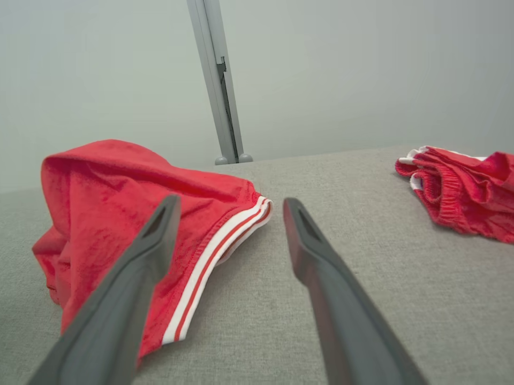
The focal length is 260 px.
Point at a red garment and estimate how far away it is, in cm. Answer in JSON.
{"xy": [492, 193], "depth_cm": 21.2}
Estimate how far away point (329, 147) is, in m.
0.697
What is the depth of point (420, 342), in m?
0.171
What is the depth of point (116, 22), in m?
0.587
